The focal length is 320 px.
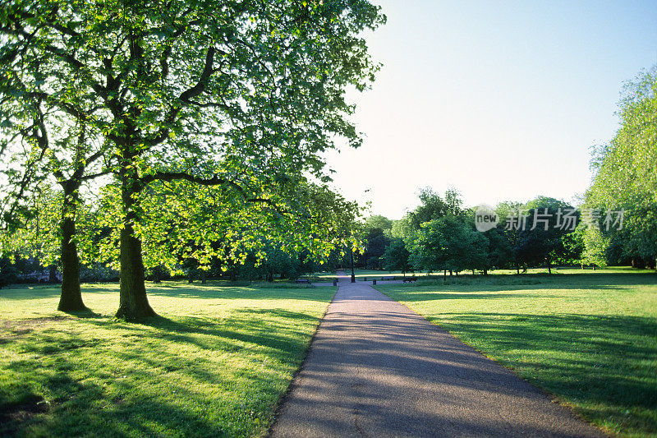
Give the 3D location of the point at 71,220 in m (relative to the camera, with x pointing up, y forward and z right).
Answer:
(-0.08, 16.09, -12.77)

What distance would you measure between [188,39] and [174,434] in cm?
1041

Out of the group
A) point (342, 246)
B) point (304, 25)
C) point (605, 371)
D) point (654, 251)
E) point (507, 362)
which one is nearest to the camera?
point (654, 251)

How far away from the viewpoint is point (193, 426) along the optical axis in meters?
4.44

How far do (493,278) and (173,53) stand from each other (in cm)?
4397

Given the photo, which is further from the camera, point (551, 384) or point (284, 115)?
point (284, 115)

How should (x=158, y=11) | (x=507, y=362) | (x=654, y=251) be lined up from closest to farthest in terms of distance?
(x=654, y=251)
(x=507, y=362)
(x=158, y=11)

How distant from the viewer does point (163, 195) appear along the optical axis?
1187cm

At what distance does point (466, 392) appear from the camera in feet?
17.9

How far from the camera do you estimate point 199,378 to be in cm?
639

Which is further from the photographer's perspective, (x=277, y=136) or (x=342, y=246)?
(x=342, y=246)

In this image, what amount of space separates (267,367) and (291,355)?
109 centimetres

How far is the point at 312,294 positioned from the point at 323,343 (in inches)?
775

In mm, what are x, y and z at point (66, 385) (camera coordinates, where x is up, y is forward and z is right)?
(-3169, 6168, -4988)

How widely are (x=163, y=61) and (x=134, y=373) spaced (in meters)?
10.1

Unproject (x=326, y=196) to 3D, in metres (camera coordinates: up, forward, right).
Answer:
(0.75, 11.04, -0.07)

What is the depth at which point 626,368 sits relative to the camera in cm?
478

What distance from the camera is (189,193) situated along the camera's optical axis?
13.4m

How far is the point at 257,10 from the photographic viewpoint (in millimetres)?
9750

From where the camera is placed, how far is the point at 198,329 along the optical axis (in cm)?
1175

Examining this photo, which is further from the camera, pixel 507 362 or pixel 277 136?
pixel 277 136

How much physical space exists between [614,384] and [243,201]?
916 centimetres

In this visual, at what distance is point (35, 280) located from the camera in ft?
191
